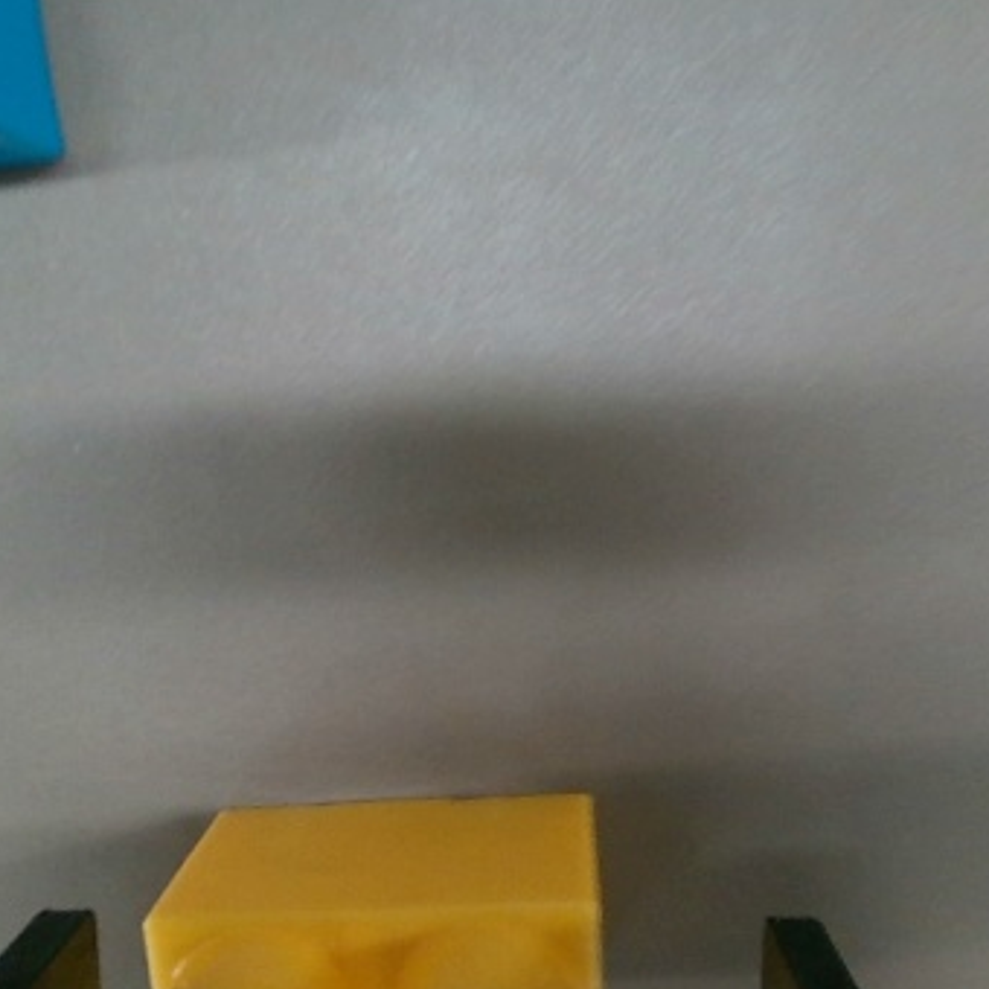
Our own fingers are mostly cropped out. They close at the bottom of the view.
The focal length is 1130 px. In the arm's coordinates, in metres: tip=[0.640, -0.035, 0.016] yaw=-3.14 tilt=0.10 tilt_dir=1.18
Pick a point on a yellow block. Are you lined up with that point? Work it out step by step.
Yellow block: pixel (373, 984)
Where the gripper would land: (435, 942)
Gap right in the picture: about -0.007 m
Gap up in the picture: about 0.001 m
Picture right, in the arm's axes = (cos(yaw), sin(yaw)) = (cos(-3.14), sin(-3.14)) = (-1.000, -0.002)
Picture up, in the arm's axes = (-sin(yaw), cos(yaw)) = (0.002, -1.000)
Move = gap right * picture right + gap up * picture up = -0.007 * (-1.000, -0.002) + 0.001 * (0.002, -1.000) = (0.007, -0.001) m
New position = tip + move = (0.640, -0.035) + (0.007, -0.001) = (0.647, -0.036) m
Length of the move = sqrt(0.007^2 + (-0.001)^2) = 0.007 m
Lined up (within 0.02 m)? 0.007 < 0.02, so yes
